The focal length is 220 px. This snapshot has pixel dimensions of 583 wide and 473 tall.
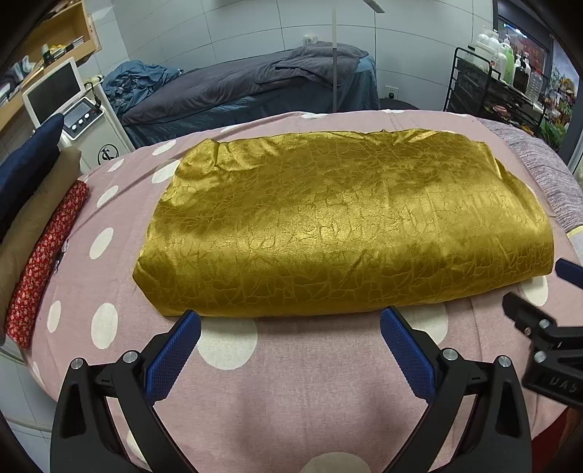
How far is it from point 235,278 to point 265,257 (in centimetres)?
3.0

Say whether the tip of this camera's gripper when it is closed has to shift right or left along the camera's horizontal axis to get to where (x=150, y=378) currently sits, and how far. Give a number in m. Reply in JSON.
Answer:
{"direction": "left", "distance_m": 0.048}

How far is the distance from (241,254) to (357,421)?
192 millimetres

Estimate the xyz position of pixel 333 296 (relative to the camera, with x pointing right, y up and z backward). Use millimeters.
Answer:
(34, -41, -174)

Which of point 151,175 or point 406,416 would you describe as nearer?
point 406,416

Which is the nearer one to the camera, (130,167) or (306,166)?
(306,166)

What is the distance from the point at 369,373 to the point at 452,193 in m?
0.196

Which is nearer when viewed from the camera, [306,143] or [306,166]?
[306,166]

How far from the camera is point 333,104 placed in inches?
29.32

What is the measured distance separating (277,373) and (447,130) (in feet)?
1.864

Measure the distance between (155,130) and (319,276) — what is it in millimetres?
1514

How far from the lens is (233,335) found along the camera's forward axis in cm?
22.2

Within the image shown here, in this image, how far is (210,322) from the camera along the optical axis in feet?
0.760

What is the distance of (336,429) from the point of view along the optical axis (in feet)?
0.510

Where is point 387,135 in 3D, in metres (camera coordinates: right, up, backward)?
(0.145, 0.167, -0.285)

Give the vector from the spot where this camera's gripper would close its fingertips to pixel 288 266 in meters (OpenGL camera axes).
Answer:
(-0.002, 0.019, -0.043)

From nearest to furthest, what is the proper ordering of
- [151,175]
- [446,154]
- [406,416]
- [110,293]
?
[406,416], [446,154], [110,293], [151,175]

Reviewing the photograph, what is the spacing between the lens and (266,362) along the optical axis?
203 millimetres

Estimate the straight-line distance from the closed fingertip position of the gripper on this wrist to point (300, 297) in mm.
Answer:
47

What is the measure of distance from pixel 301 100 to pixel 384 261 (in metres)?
0.848

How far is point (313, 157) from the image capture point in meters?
0.253

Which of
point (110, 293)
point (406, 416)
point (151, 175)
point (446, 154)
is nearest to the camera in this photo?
point (406, 416)

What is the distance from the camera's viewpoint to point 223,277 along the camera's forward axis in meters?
0.181

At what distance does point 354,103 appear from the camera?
2.612 feet

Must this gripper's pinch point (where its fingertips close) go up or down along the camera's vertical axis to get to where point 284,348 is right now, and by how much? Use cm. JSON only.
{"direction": "down", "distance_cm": 6.9}

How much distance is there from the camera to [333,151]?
255 mm

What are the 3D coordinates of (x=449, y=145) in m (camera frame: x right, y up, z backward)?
(0.229, 0.145, -0.241)
